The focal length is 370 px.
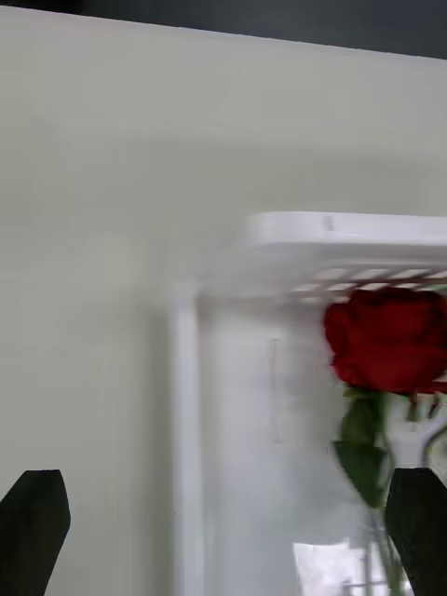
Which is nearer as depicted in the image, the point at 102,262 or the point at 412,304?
the point at 412,304

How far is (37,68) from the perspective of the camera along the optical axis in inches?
10.47

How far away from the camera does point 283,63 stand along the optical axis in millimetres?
295

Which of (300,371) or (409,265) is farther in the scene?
(300,371)

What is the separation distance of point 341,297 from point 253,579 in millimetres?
210

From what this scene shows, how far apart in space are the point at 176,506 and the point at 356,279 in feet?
0.650

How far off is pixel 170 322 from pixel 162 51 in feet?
0.688

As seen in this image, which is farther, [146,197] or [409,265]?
[146,197]

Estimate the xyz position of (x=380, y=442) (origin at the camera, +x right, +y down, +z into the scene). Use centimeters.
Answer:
(11.2, 10.0, 25.2)

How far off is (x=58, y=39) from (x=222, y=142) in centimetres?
14.2

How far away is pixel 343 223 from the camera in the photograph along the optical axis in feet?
0.539

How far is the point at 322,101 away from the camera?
29.7 cm

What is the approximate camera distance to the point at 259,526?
258mm

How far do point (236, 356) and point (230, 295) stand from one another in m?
0.045

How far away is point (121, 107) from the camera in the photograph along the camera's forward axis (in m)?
0.273

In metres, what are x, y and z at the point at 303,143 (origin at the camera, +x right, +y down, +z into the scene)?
(0.067, -0.125, 0.292)

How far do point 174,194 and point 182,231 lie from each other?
2.9 centimetres

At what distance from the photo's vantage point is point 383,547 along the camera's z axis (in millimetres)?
268

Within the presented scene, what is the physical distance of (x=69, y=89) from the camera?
0.880 feet

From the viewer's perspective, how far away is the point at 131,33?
278mm

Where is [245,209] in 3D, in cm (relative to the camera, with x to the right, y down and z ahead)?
(2.0, -6.8, 28.0)
